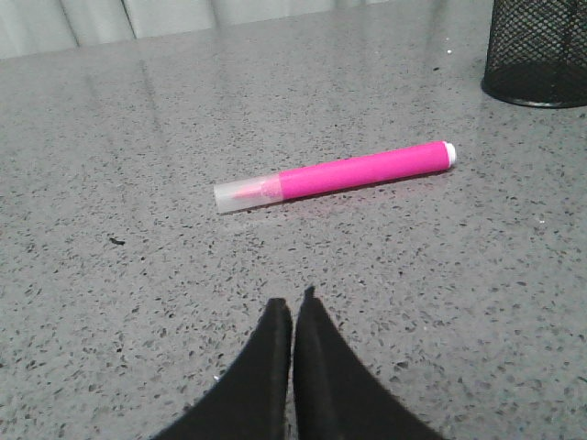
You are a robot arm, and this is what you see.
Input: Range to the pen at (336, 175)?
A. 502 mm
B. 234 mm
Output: B.
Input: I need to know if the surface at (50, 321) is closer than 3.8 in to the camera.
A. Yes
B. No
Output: B.
